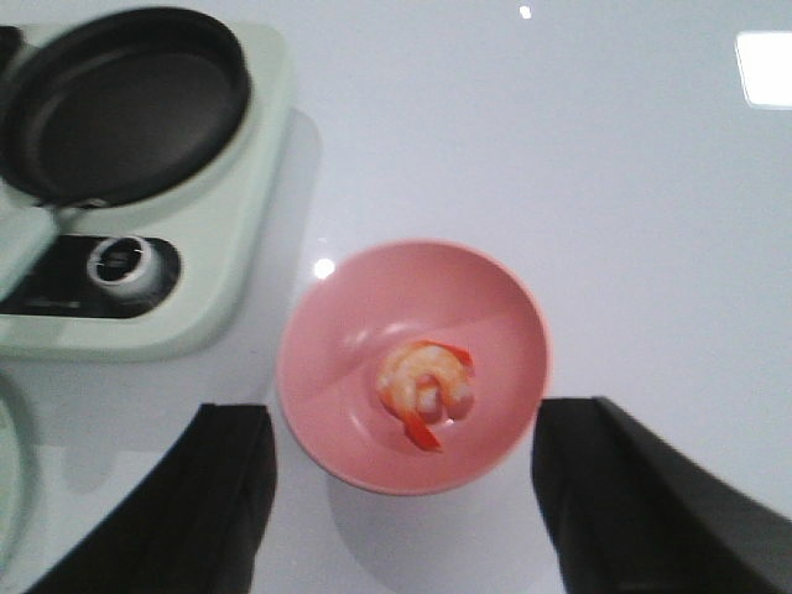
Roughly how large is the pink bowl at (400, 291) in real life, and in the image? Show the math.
Physical size ≈ 13.3 cm
Edges: (317, 462), (507, 272)
Size in the image = √((507 − 317)² + (462 − 272)²) = 269 px
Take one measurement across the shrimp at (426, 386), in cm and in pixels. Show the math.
Physical size ≈ 5.4 cm
Edges: (386, 356), (464, 415)
Size in the image = √((464 − 386)² + (415 − 356)²) = 98 px
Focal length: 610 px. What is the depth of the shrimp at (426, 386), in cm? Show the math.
Depth = focal length × physical size / size in the image = 610 × 5.4 / 98 = 33.6 cm
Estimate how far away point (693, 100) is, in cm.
43.0
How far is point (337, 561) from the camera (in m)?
0.309
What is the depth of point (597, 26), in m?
0.476
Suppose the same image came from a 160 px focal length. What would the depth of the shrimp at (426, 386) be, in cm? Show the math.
Depth = focal length × physical size / size in the image = 160 × 5.4 / 98 = 8.8 cm
